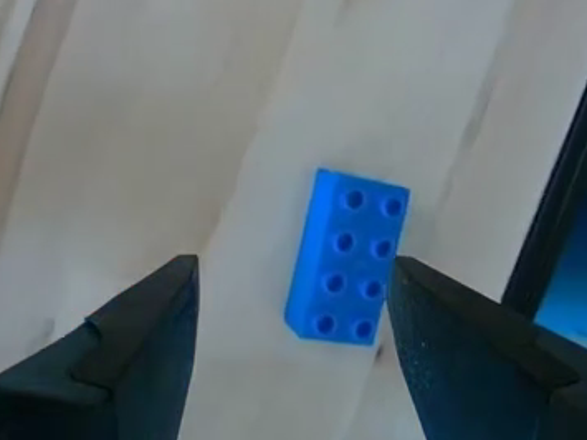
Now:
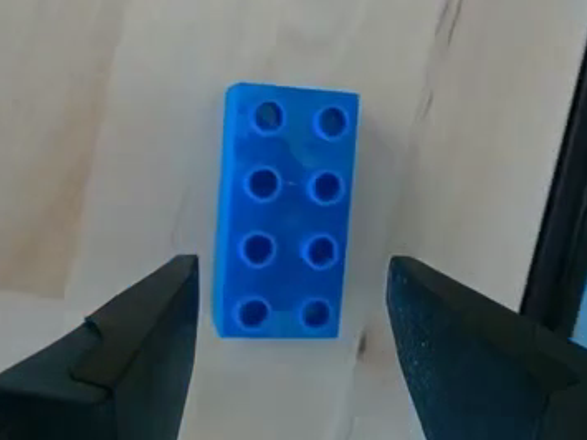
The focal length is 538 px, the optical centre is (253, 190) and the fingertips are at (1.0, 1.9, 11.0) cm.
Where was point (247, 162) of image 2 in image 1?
[336, 228]
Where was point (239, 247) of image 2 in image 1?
[322, 281]
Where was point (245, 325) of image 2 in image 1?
[319, 331]
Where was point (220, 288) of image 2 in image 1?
[302, 305]
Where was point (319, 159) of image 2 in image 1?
[382, 230]
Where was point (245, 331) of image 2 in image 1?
[318, 336]
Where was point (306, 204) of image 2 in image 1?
[369, 258]
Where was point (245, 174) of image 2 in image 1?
[334, 235]
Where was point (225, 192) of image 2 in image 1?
[316, 243]
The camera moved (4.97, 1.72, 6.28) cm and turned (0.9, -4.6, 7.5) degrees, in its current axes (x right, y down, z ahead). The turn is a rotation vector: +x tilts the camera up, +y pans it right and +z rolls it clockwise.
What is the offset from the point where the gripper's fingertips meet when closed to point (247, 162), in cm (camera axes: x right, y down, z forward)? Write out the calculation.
In image 1: (336, 228)
Lens distortion: small
Without the rotation = (336, 228) rotated by (-0.9, 4.6, -7.5) degrees = (386, 223)
Disparity in x = 386 - 247 = 139 px
Pixels from centre = 386 - 253 = 133 px
Depth = (focal length * move right - pixels from centre * move ahead) / disparity = (538 * 4.97 - 133 * 6.28) / 139 = (2673.86 - 835.24) / 139 = 1838.62 / 139 = 13.2 cm
Right of the camera = (x - centre x) * depth / focal length = (247 - 253) * 13.2 / 538 = -0.1 cm
Down from the camera = (y - centre y) * depth / focal length = (162 - 190) * 13.2 / 538 = -0.7 cm
From the fingertips = (right, down, depth) - fingertips = (-0.1, -0.7, 13.2) - (1.0, 1.9, 11.0) = (-1.1, -2.6, 2.2) cm
Between the fingers? no
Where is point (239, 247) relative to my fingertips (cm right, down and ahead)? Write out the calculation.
In image 1: (322, 281)
Lens distortion: small
Without the rotation = (322, 281) rotated by (-0.9, 4.6, -7.5) degrees = (379, 278)
Disparity in x = 379 - 239 = 140 px
Pixels from centre = 379 - 253 = 126 px
Depth = (focal length * move right - pixels from centre * move ahead) / disparity = (538 * 4.97 - 126 * 6.28) / 140 = (2673.86 - 791.28) / 140 = 1882.58 / 140 = 13.4 cm
Right of the camera = (x - centre x) * depth / focal length = (239 - 253) * 13.4 / 538 = -0.3 cm
Down from the camera = (y - centre y) * depth / focal length = (247 - 190) * 13.4 / 538 = 1.4 cm
From the fingertips = (right, down, depth) - fingertips = (-0.3, 1.4, 13.4) - (1.0, 1.9, 11.0) = (-1.3, -0.5, 2.4) cm
Between the fingers? no
